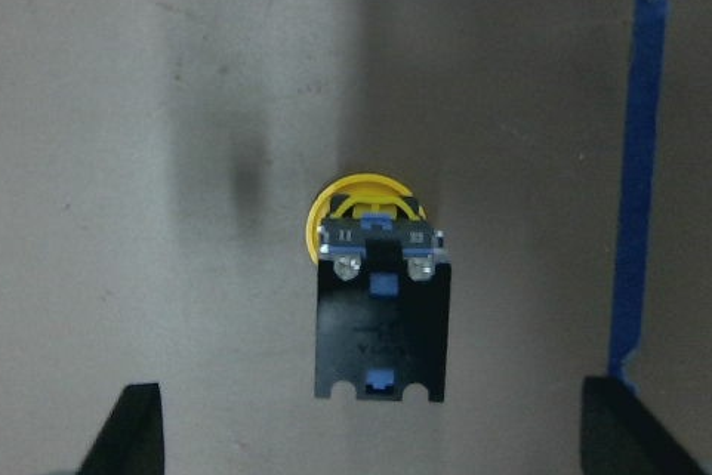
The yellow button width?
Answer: Roughly 2.9 centimeters.
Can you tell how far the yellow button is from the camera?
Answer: Maybe 15.1 centimeters.
